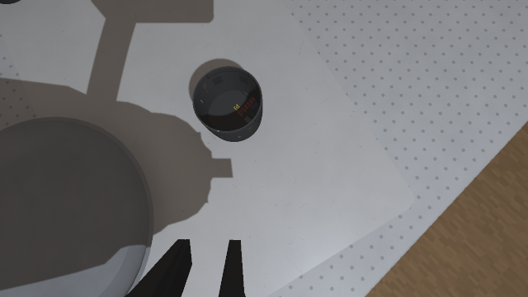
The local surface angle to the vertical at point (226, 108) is 90°.
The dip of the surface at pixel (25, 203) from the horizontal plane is 0°.
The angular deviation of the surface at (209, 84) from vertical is 2°.
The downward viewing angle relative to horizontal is 79°.
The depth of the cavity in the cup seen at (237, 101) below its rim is 3.7 centimetres.
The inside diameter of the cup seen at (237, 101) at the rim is 4.7 centimetres.
